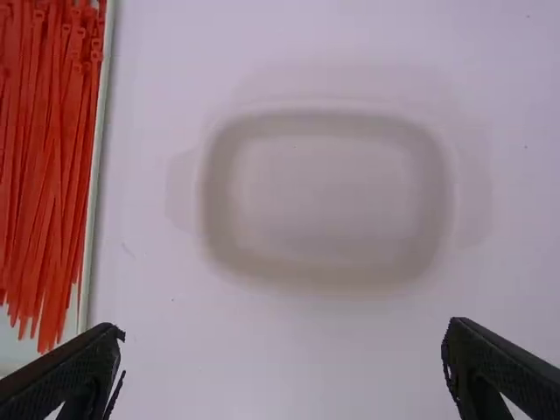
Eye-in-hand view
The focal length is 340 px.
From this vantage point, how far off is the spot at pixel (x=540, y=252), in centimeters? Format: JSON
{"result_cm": 27.3}
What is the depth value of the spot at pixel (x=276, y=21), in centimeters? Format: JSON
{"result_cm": 29.7}
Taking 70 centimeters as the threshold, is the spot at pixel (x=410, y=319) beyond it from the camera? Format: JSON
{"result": false}
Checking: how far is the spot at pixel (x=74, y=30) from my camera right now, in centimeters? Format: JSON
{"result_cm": 30.0}
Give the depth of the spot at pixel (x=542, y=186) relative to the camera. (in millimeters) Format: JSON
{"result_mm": 273}
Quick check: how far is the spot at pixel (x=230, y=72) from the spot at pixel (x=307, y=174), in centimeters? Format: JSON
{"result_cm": 11.4}
